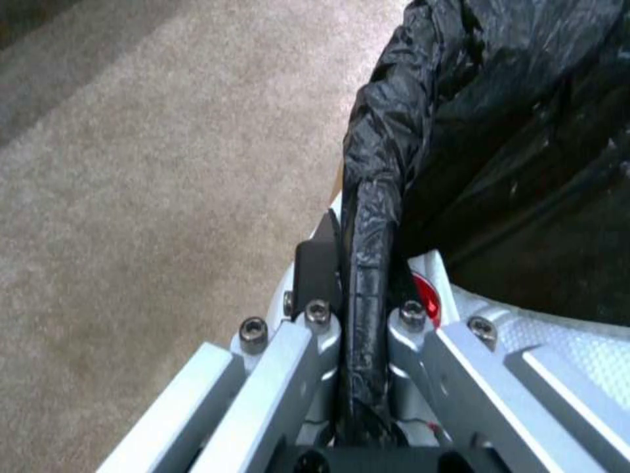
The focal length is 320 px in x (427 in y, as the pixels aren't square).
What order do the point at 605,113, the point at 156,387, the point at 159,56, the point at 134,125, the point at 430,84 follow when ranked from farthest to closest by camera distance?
the point at 159,56, the point at 134,125, the point at 156,387, the point at 605,113, the point at 430,84

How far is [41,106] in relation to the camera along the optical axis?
0.463 m

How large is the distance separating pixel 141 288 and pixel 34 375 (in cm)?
12.0

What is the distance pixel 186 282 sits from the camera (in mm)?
406

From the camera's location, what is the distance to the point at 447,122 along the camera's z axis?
0.152m

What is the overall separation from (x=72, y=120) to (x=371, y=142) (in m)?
0.520

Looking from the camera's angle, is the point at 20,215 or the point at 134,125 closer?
the point at 20,215

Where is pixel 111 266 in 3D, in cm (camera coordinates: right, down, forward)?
(-25.2, 2.9, 39.8)

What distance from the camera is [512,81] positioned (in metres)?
0.153

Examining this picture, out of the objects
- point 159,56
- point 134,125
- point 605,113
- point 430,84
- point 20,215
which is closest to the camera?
point 430,84

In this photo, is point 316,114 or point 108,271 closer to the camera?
point 108,271

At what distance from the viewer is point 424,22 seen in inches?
5.33

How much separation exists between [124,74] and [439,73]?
0.536 meters

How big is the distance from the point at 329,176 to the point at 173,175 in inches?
9.01

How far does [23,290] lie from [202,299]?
0.660 ft

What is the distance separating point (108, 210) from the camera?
42.4 cm

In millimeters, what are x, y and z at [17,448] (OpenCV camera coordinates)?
(-295, 159, 318)

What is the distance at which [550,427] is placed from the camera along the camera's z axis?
0.060m

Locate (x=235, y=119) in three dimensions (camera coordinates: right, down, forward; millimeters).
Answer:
(-126, -138, 512)

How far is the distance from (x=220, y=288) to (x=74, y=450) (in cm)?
18.9

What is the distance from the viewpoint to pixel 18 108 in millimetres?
456

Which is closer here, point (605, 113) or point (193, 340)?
point (605, 113)

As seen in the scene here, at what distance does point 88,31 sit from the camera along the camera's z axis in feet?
1.743
